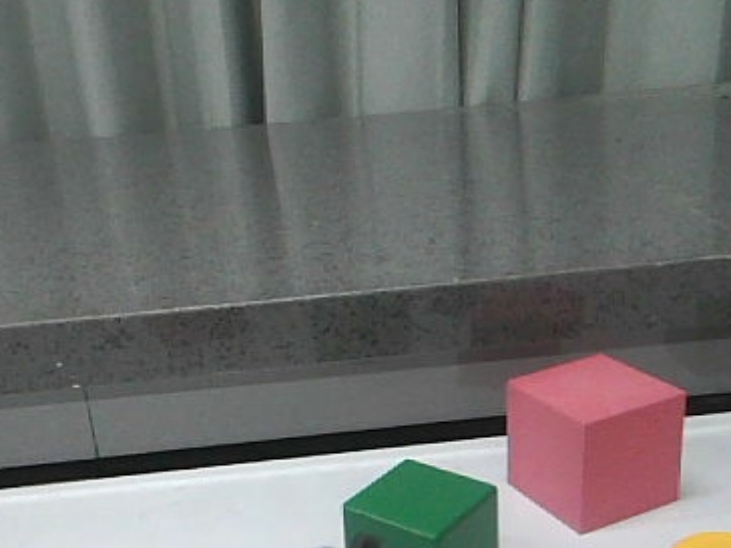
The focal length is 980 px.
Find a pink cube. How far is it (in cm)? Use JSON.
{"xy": [595, 424], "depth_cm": 44.7}
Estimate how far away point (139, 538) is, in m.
0.50
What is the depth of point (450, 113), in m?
1.08
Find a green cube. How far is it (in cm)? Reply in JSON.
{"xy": [430, 514], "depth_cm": 40.4}
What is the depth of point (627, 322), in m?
0.54
